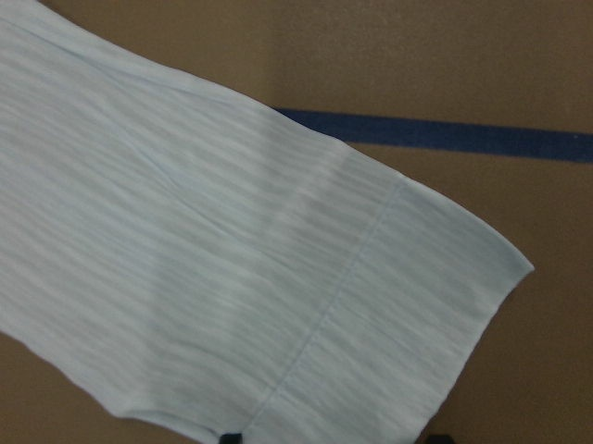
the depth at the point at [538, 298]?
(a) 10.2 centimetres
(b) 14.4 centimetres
b
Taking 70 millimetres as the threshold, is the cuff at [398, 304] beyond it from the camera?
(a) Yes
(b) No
a
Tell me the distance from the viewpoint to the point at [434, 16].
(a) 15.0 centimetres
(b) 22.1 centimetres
a
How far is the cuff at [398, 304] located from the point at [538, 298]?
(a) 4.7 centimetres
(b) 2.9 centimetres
a
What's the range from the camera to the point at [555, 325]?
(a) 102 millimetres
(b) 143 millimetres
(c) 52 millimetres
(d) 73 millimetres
b
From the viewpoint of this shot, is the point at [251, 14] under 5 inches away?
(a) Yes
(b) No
b
